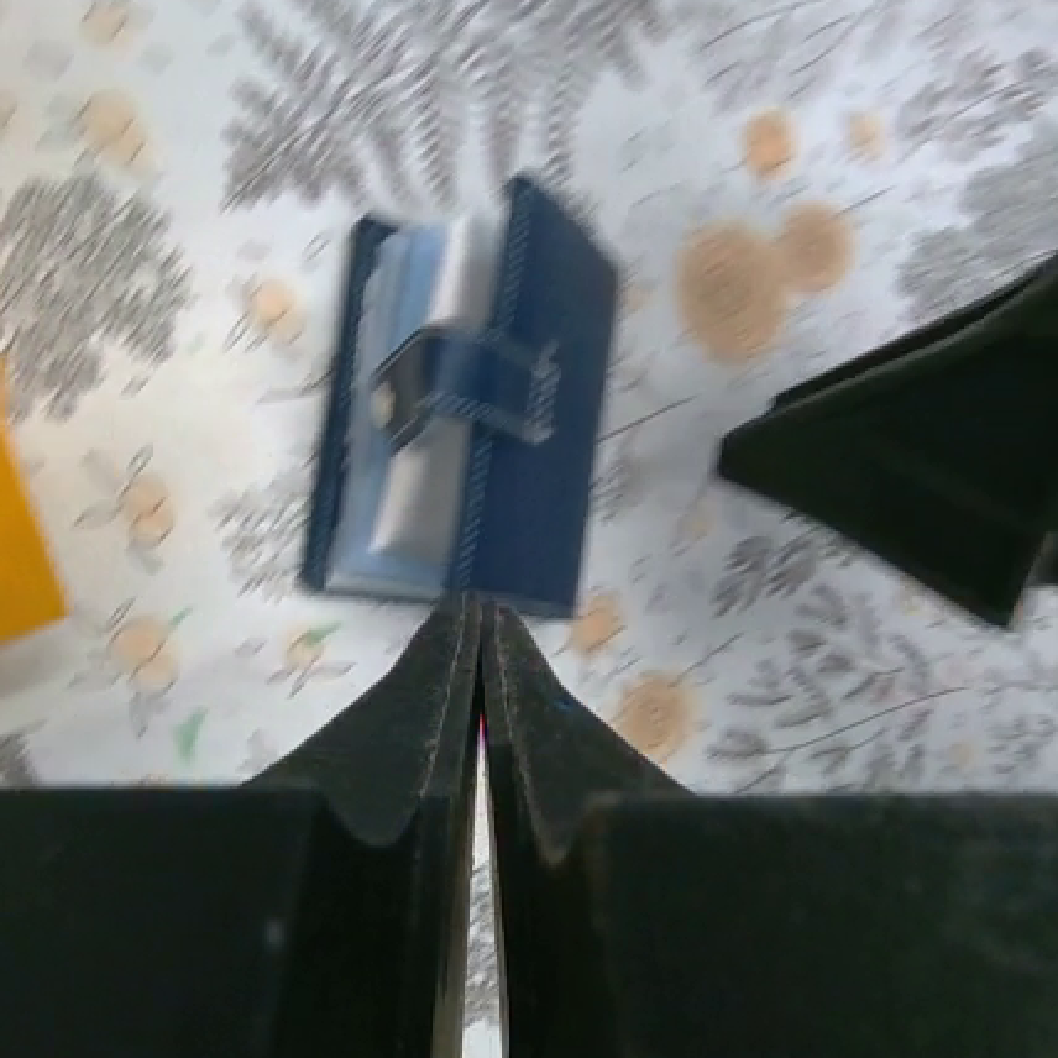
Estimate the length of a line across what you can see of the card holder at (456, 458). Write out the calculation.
Physical span ~ 7.3 cm
Edges: (334, 372), (599, 409)
Span in the image = sqrt((599 - 334)**2 + (409 - 372)**2) = 268 px
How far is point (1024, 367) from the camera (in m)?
0.193
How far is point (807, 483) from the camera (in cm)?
23.2
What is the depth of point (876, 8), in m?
0.351
